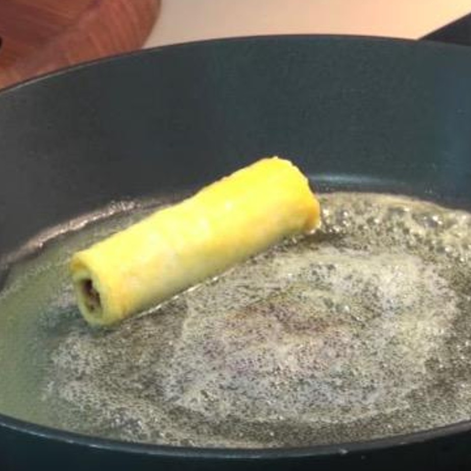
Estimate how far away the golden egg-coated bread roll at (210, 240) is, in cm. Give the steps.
Edges: (75, 296), (309, 184)
Real size ~ 13.2 cm
Size in the image = sqrt((309 - 75)**2 + (296 - 184)**2) = 259 px
Focal length ~ 1490 px
Depth = focal length * real size / size in the image = 1490 * 13.2 / 259 = 75.9 cm
